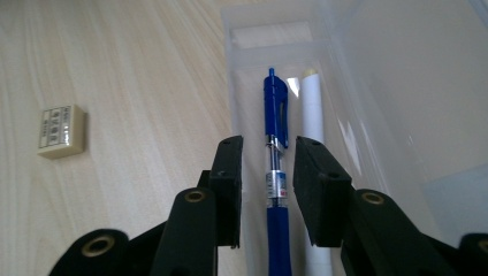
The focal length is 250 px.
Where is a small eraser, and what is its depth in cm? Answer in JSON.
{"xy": [61, 136], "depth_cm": 15.6}
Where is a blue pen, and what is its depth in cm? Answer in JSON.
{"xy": [275, 85], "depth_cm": 16.6}
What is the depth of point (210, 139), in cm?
16.4
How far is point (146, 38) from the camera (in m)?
0.203
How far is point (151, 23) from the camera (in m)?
0.209
